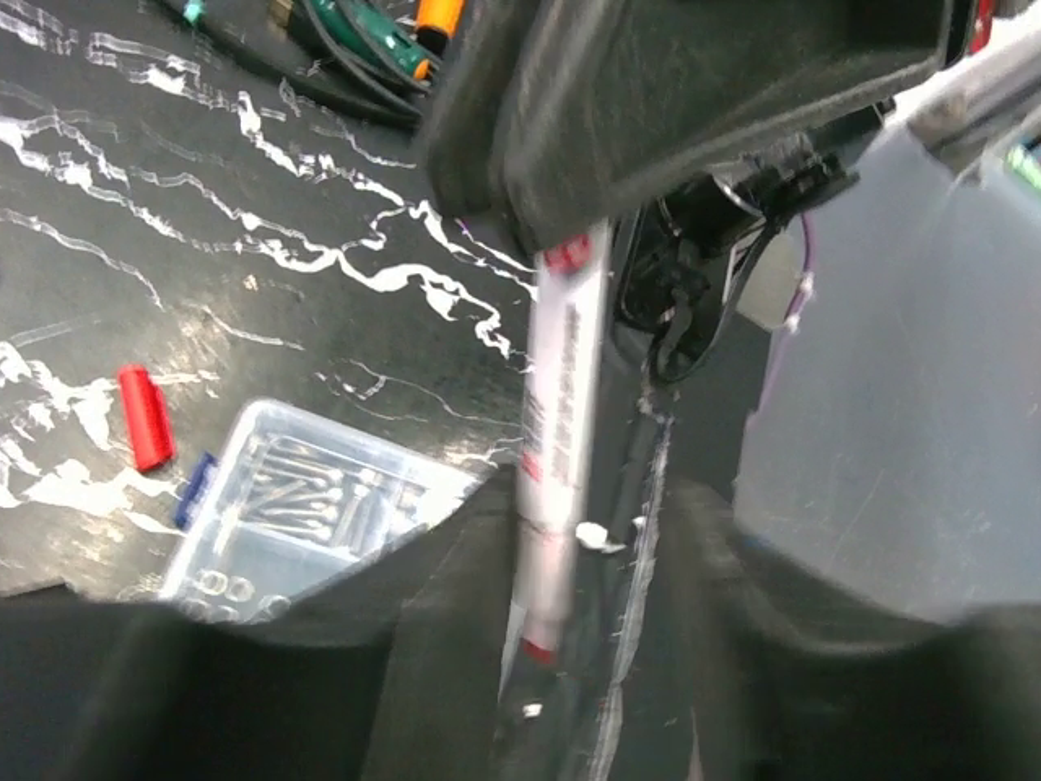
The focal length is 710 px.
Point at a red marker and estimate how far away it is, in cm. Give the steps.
Location: (142, 399)
Opposite edges: (136, 365), (157, 467)
Span in the image = √((157 − 136)² + (467 − 365)²) = 104 px
True span ≈ 4.3 cm
Distance = focal length × true span / span in the image = 710 × 4.3 / 104 = 29.4 cm
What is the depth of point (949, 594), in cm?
49.0
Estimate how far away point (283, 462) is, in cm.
27.2
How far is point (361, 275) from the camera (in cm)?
35.3
